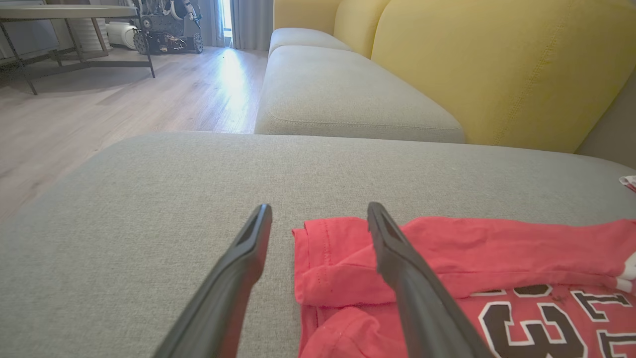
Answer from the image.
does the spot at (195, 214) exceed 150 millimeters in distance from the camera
yes

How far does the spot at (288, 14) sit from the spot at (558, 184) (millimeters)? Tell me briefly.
distance from the spot at (558, 184) to the spot at (288, 14) is roughly 2787 millimeters

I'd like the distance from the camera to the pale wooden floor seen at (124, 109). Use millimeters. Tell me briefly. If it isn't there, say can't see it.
The pale wooden floor seen at (124, 109) is at a depth of 1335 millimeters.

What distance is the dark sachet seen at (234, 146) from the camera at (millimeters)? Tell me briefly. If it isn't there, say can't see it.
can't see it

